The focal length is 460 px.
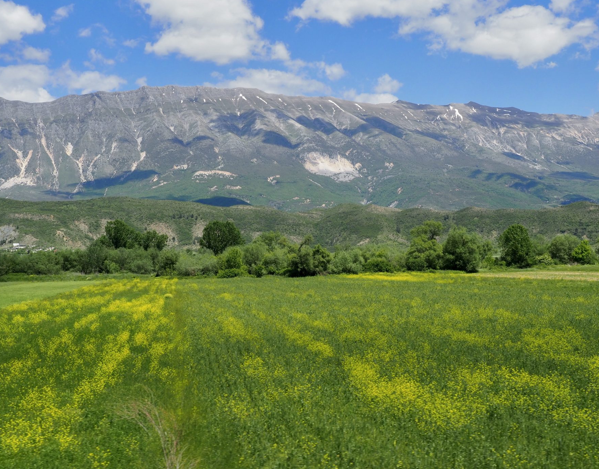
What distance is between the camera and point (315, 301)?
48949 mm

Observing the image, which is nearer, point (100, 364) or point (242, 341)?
point (100, 364)

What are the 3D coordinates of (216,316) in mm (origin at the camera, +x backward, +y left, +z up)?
(-40642, 7049, -7007)

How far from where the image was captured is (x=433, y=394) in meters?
16.3

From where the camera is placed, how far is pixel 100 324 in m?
36.2

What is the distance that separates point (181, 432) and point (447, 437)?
7792mm

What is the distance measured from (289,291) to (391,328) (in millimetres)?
33286

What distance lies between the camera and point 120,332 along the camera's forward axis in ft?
105

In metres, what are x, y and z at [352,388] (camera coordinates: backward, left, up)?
(-17.45, -2.01, -5.71)

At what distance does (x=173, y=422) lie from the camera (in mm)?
15117

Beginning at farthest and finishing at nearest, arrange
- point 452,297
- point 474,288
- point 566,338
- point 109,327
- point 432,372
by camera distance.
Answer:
point 474,288, point 452,297, point 109,327, point 566,338, point 432,372

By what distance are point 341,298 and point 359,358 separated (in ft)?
98.8

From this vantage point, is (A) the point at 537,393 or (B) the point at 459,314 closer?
(A) the point at 537,393

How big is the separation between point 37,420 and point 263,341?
44.6 ft

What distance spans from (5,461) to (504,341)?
2242 centimetres

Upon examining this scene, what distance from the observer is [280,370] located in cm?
2005

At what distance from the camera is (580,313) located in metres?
33.8

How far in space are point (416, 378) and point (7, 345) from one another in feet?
77.3

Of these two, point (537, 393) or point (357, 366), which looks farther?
point (357, 366)

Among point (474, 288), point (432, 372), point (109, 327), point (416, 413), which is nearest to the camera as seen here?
point (416, 413)

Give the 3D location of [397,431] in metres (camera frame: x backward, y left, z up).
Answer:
(-13.67, -2.87, -5.70)

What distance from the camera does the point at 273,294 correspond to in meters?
59.3

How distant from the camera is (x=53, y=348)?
26.3m
